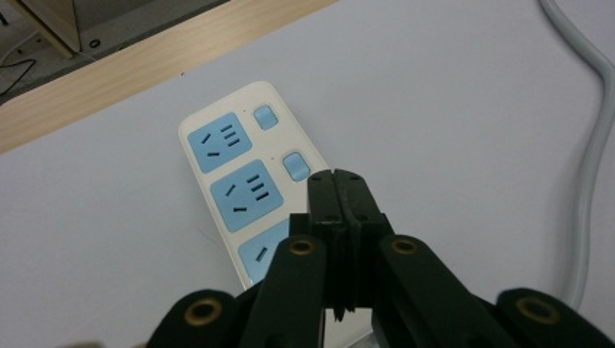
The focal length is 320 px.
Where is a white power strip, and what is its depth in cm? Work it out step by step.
Pixel: (254, 157)
Opposite edges: (209, 206), (316, 152)
Size in the image = √((316 - 209)² + (206 - 152)²) = 120 px
Real size ≈ 6.9 cm
Distance from the camera = focal length · real size / size in the image = 320 · 6.9 / 120 = 18.4 cm
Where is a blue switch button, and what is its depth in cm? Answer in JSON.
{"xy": [263, 113], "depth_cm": 20.1}
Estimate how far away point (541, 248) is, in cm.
17.2
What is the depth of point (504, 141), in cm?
20.3
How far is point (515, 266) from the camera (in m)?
0.170
